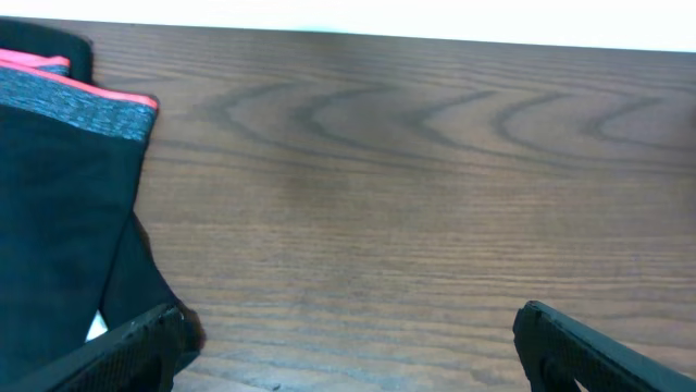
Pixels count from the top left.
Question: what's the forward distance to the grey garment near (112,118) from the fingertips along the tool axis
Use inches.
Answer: 9.7 in

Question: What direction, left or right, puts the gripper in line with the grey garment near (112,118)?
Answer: left

